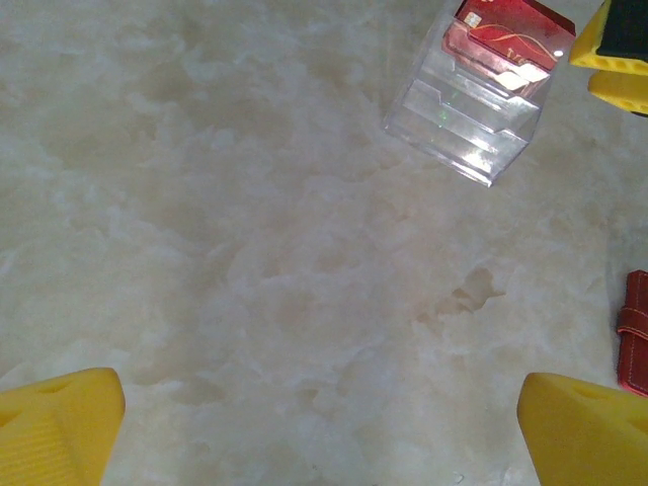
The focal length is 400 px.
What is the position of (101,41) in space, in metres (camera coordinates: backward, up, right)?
(-0.293, 0.153, -0.160)

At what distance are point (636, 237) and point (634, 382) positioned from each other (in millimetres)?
138

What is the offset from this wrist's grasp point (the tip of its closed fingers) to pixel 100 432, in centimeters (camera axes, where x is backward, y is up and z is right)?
(0.8, -0.6, -4.8)

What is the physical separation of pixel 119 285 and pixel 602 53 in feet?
1.06

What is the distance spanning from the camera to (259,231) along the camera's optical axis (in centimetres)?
27.2

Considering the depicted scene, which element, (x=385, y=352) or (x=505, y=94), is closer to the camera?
(x=385, y=352)

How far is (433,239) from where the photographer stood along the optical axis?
30.4 centimetres

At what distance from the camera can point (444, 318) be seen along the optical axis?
284mm

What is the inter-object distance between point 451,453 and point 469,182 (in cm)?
20.6

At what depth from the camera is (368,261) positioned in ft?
0.93

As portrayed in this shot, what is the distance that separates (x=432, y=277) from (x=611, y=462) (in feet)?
0.75

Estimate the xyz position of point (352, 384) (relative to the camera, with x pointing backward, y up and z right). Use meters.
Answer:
(-0.252, -0.087, 0.023)

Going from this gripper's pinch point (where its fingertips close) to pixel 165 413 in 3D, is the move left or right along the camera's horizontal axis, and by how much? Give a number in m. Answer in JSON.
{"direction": "left", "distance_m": 0.086}

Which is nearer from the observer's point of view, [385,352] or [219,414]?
[219,414]

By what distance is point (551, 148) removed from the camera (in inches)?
14.59

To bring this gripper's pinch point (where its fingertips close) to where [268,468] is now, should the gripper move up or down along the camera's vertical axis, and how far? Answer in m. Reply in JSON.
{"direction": "down", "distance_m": 0.092}

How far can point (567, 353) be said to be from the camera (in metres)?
0.30

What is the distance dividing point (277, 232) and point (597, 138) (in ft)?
1.12

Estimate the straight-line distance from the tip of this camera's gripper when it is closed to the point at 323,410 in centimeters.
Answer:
16.3

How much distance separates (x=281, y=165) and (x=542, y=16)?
0.742 ft

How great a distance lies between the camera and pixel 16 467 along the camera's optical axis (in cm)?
6.3

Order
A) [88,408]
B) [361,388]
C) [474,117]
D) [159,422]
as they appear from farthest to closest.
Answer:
1. [474,117]
2. [361,388]
3. [159,422]
4. [88,408]

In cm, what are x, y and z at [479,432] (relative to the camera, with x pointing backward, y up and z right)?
(-26.2, -12.4, 10.7)

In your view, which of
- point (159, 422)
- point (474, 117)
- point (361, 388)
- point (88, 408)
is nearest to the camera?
point (88, 408)

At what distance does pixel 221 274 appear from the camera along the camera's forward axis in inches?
10.07

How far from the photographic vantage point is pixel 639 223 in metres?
0.37

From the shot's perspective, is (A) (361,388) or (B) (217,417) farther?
(A) (361,388)
